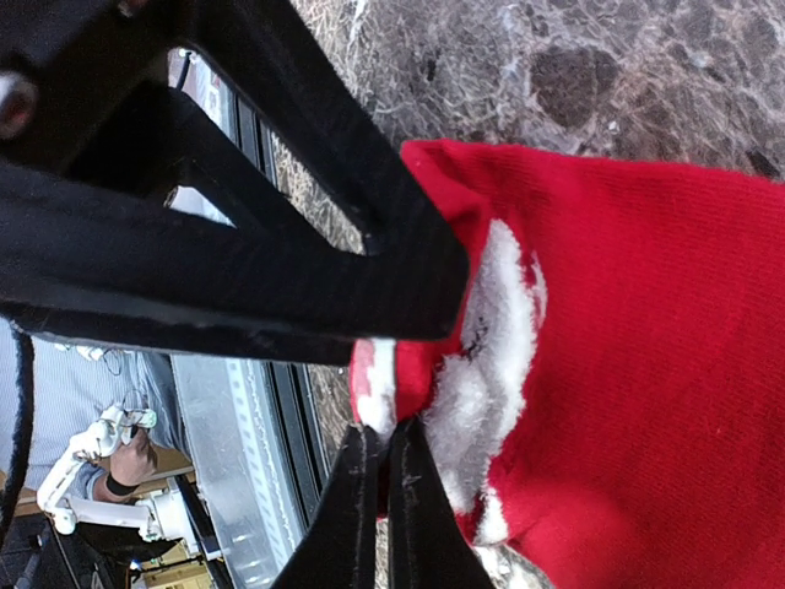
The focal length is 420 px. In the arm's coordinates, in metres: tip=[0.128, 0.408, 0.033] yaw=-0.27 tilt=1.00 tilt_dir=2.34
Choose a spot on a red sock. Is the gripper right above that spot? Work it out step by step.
Red sock: pixel (601, 399)
Spot straight below the gripper: (445, 422)
Gap right in the image ≈ 0.035 m
Gap up in the image ≈ 0.016 m
Image right, in the arm's axes = (cos(yaw), sin(yaw)) = (cos(-0.27), sin(-0.27)) = (0.964, -0.267)
Image up, in the arm's axes = (-sin(yaw), cos(yaw)) = (0.267, 0.964)
Move = gap right × image right + gap up × image up = 0.035 × (0.964, -0.267) + 0.016 × (0.267, 0.964) = (0.038, 0.006) m
Target = tip + move = (0.128, 0.408) + (0.038, 0.006) = (0.166, 0.414) m
Distance to move = √(0.038² + 0.006²) = 0.038 m
Lined up (within 0.02 m)? 0.038 ≥ 0.02, so no
